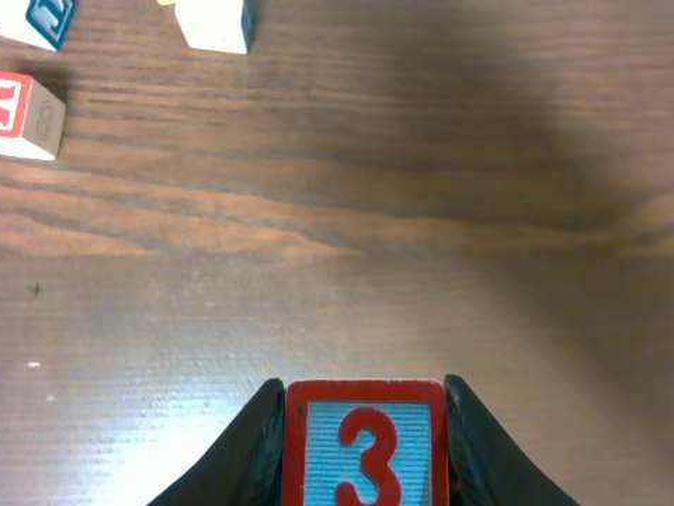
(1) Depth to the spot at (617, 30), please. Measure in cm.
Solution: 26
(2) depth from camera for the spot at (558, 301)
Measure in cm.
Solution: 24
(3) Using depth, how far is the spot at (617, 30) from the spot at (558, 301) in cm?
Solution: 17
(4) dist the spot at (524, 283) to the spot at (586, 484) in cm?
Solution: 11
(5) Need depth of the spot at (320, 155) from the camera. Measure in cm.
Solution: 24
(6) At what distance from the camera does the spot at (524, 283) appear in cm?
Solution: 24
